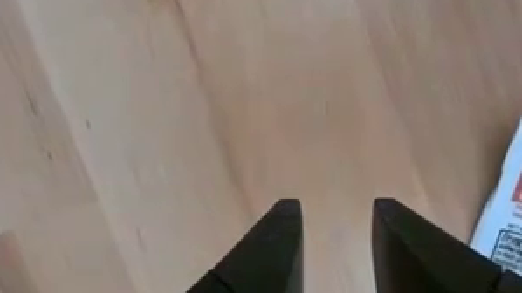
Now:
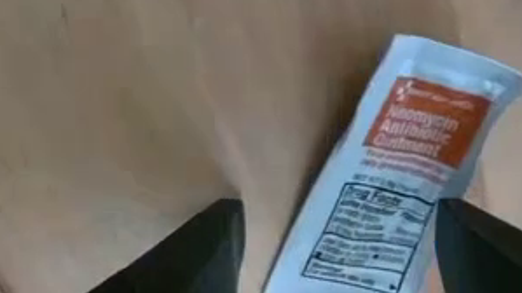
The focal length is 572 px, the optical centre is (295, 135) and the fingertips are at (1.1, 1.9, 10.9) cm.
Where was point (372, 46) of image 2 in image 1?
[513, 124]
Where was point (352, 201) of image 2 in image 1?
[508, 246]
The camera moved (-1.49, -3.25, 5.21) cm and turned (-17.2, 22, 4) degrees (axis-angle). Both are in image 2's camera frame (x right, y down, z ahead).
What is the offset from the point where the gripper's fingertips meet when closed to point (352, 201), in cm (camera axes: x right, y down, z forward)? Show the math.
Same point in image 1: (508, 246)
Lens distortion: small
Without the rotation = (508, 246) rotated by (17.2, -22, -4) degrees = (278, 63)
Parallax in y = 63 - 201 = -138 px
Pixels from centre = 63 - 135 = -72 px
Depth = (focal length · move down - pixels from centre · move ahead) / parallax = (572 · (-3.25) - (-72) · 5.21) / (-138) = (-1859 - (-375.12)) / (-138) = -1483.88 / (-138) = 10.8 cm
Right of the camera = (x - centre x) · depth / focal length = (352 - 295) · 10.8 / 572 = 1.1 cm
Down from the camera = (y - centre y) · depth / focal length = (201 - 135) · 10.8 / 572 = 1.2 cm
From the fingertips = (right, down, depth) - fingertips = (1.1, 1.2, 10.8) - (1.1, 1.9, 10.9) = (0.0, -0.7, -0.1) cm
Between the fingers? yes
